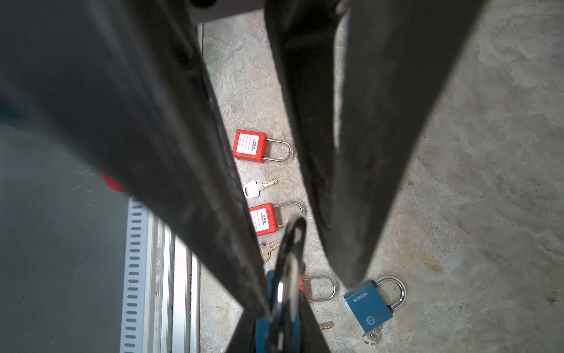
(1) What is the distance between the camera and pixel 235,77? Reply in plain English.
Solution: From where the picture was taken, pixel 235,77 is about 33.0 centimeters away.
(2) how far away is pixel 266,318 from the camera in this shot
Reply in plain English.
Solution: From the lens, pixel 266,318 is about 6.7 centimeters away.
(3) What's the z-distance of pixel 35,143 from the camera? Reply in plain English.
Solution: The depth at pixel 35,143 is 39.0 centimeters.
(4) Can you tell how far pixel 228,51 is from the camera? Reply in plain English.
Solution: Pixel 228,51 has a depth from the camera of 33.7 centimeters.
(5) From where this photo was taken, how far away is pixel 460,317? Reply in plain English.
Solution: The camera sees pixel 460,317 at a depth of 23.7 centimeters.
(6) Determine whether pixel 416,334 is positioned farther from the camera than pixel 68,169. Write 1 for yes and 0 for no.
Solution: 0
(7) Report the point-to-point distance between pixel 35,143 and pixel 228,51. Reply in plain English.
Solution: The Euclidean distance from pixel 35,143 to pixel 228,51 measures 41.6 centimeters.
